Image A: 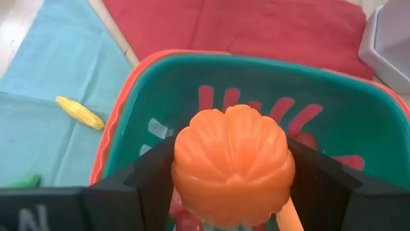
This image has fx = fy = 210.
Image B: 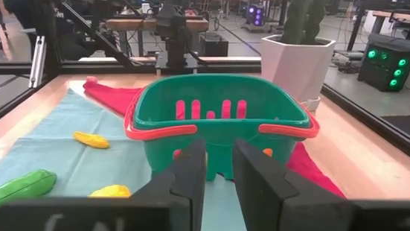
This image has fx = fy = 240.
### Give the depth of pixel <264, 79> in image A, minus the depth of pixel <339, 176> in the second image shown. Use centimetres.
-16.9 centimeters

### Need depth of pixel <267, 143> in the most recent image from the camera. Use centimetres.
28.6 centimeters

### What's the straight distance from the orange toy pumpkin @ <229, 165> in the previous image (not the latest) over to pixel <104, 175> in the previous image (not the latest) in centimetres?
10.7 centimeters

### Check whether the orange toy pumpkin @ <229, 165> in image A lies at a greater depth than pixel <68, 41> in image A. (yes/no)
no

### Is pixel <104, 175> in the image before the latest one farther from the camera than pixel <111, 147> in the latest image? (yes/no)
no

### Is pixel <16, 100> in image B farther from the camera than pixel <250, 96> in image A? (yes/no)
yes

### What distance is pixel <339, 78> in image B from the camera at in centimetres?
337.9 centimeters

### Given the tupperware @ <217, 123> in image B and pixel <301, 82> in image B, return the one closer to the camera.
the tupperware @ <217, 123> in image B

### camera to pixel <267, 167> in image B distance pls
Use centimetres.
7.9 centimeters

